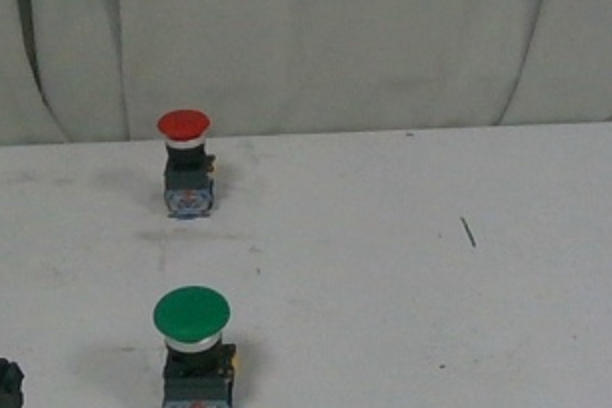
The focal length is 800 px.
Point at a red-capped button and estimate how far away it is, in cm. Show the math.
Location: (181, 125)
Opposite edges: (159, 126), (209, 126)
Apparent size = 209 - 159 = 50 px
True size: about 3.6 cm
Depth = focal length * true size / apparent size = 800 * 3.6 / 50 = 57.6 cm
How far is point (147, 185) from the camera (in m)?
0.646
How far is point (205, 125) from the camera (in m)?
0.572
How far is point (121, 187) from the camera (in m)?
0.644
